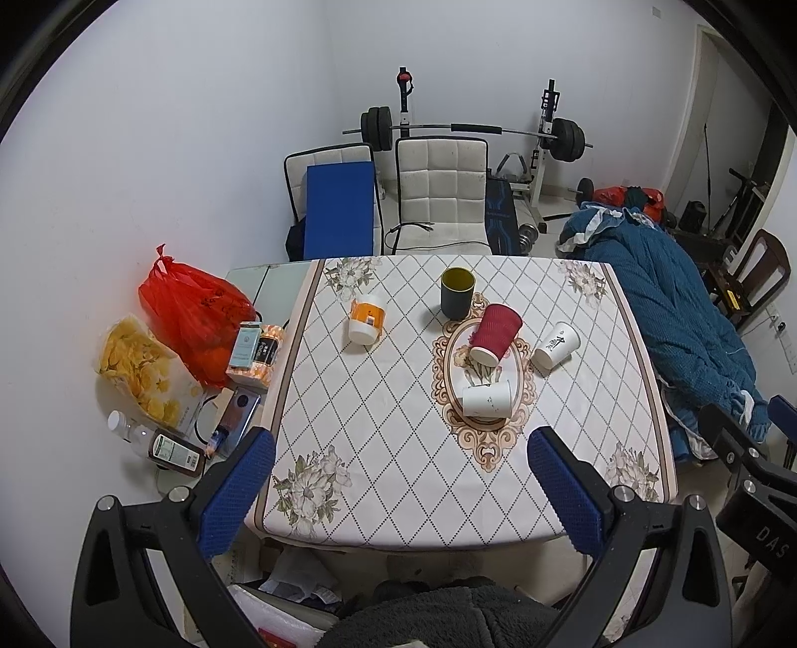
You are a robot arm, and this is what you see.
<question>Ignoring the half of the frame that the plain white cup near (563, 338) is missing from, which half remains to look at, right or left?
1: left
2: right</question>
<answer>2</answer>
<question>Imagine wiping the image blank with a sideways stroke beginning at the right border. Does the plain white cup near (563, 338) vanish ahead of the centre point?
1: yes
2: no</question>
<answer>1</answer>
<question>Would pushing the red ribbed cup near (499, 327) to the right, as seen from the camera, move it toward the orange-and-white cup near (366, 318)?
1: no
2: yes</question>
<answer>1</answer>
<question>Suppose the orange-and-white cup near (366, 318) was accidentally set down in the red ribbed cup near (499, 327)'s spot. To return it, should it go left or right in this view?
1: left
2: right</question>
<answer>1</answer>
